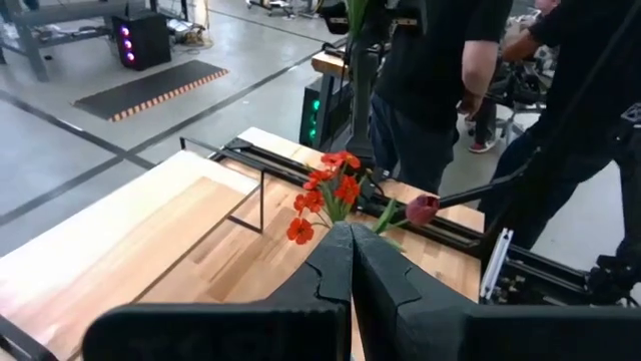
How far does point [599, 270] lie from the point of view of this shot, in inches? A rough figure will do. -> 28 inches.
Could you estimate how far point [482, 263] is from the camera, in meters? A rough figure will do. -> 0.75 meters.
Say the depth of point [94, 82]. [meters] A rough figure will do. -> 2.93 meters.
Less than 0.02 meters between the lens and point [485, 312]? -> No.
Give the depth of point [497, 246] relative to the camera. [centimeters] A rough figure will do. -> 69 centimeters.
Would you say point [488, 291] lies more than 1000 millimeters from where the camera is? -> No.
